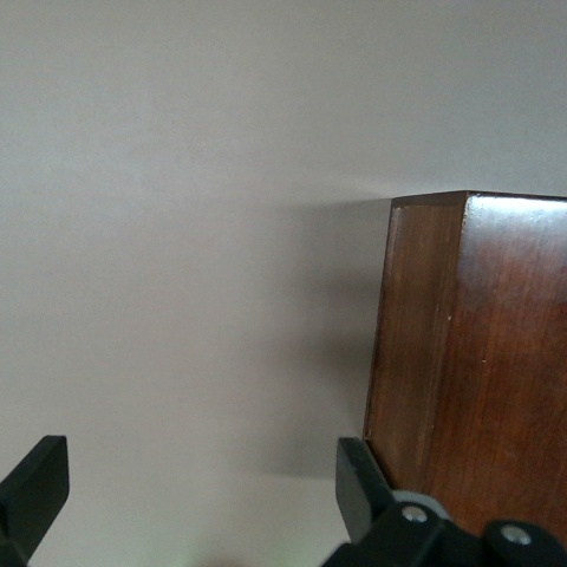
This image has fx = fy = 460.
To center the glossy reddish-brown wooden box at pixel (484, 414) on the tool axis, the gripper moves 24.6 centimeters right and 7.6 centimeters down.
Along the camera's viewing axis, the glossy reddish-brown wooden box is 42.1 centimeters out.
